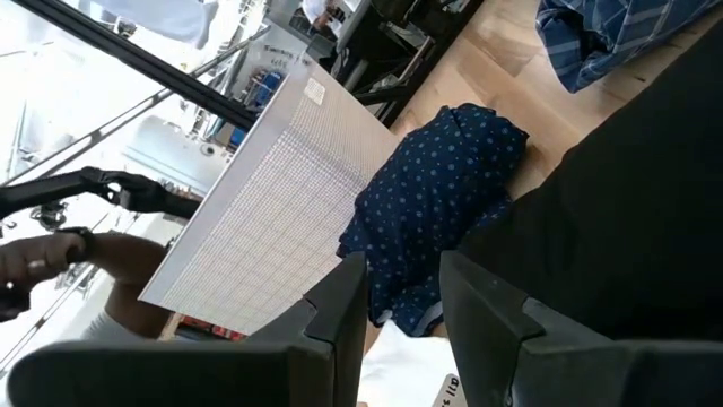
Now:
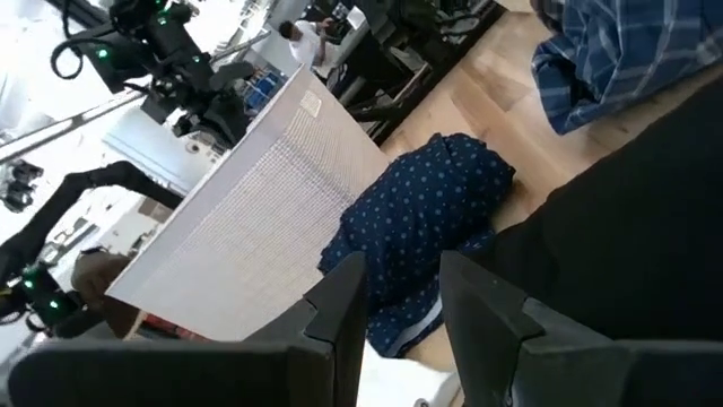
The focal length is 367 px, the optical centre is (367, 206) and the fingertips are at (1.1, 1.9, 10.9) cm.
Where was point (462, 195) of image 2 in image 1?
[474, 166]
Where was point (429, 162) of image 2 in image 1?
[438, 136]
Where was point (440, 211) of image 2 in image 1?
[453, 185]
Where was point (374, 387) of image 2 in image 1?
[404, 367]
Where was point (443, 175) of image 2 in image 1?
[453, 148]
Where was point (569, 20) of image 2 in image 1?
out of view
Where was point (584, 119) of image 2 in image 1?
[597, 72]
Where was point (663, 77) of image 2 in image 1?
[680, 16]
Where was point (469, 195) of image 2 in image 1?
[482, 165]
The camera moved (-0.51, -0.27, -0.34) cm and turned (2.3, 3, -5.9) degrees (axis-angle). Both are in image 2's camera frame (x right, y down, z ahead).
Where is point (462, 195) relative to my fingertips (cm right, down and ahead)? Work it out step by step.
Match in image 1: (474, 166)
Lens distortion: small
Corrected for the turn = (474, 166) rotated by (-2.3, -3, 5.9) degrees = (456, 191)
Shift in x = 456 - 462 = -6 px, too small to triangulate
Estimated depth ~ 31.2 cm
Right of the camera = (x - centre x) * depth / focal length = (462 - 367) * 31.2 / 367 = 8.1 cm
Down from the camera = (y - centre y) * depth / focal length = (195 - 206) * 31.2 / 367 = -0.9 cm
Offset = (right, down, depth) - fingertips = (8.1, -0.9, 31.2) - (1.1, 1.9, 10.9) = (7.0, -2.8, 20.3) cm
Between the fingers? no
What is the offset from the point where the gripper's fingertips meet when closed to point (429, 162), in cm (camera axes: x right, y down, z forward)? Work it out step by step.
Match in image 1: (438, 136)
Lens distortion: small
Corrected for the turn = (438, 136) rotated by (-2.3, -3, 5.9) degrees = (424, 158)
Shift in x = 424 - 429 = -5 px, too small to triangulate
Estimated depth ~ 32.3 cm
Right of the camera = (x - centre x) * depth / focal length = (429 - 367) * 32.3 / 367 = 5.5 cm
Down from the camera = (y - centre y) * depth / focal length = (162 - 206) * 32.3 / 367 = -3.9 cm
Offset = (right, down, depth) - fingertips = (5.5, -3.9, 32.3) - (1.1, 1.9, 10.9) = (4.4, -5.8, 21.4) cm
Between the fingers? no
